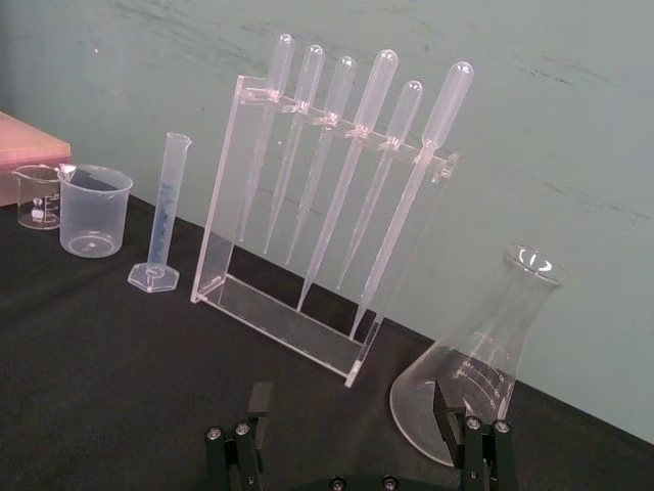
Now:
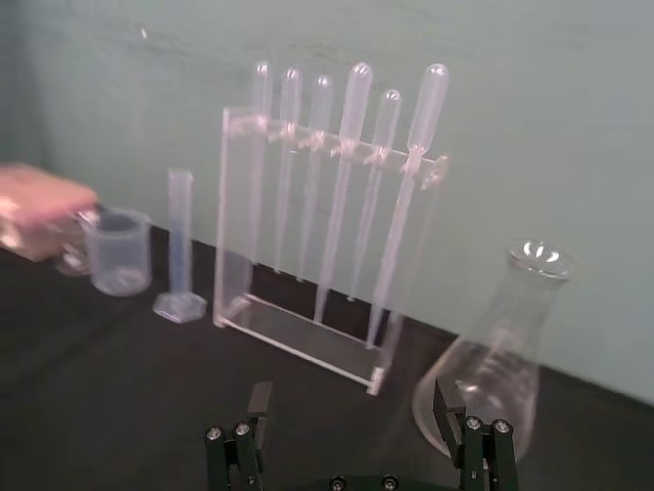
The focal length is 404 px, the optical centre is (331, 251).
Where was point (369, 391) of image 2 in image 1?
[347, 383]
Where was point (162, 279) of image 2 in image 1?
[138, 247]
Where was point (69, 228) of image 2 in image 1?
[40, 179]
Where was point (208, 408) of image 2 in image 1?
[180, 384]
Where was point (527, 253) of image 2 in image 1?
[521, 260]
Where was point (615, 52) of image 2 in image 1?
[598, 92]
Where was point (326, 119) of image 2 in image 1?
[343, 101]
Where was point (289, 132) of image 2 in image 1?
[302, 109]
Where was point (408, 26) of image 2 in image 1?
[412, 34]
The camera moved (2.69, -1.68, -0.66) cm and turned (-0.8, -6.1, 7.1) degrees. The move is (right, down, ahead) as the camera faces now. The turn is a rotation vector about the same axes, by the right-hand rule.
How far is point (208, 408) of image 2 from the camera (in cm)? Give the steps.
In image 1: (180, 384)
Lens distortion: small
With the camera's turn undone = (180, 384) rotated by (0.8, 6.1, -7.1) degrees = (244, 388)
Shift in x = 244 − 208 = 36 px
Pixels from centre = 244 − 331 = -87 px
Depth = (focal length × move right − pixels from centre × move ahead) ÷ shift = (404 × 2.69 − (-87) × (-0.66)) ÷ 36 = (1086.76 − 57.42) ÷ 36 = 1029.34 ÷ 36 = 28.6 cm
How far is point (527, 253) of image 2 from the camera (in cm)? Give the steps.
In image 1: (521, 260)
Lens distortion: small
With the camera's turn undone = (521, 260) rotated by (0.8, 6.1, -7.1) degrees = (576, 227)
Shift in x = 576 − 527 = 49 px
Pixels from centre = 576 − 331 = 245 px
Depth = (focal length × move right − pixels from centre × move ahead) ÷ shift = (404 × 2.69 − 245 × (-0.66)) ÷ 49 = (1086.76 − (-161.7)) ÷ 49 = 1248.46 ÷ 49 = 25.5 cm
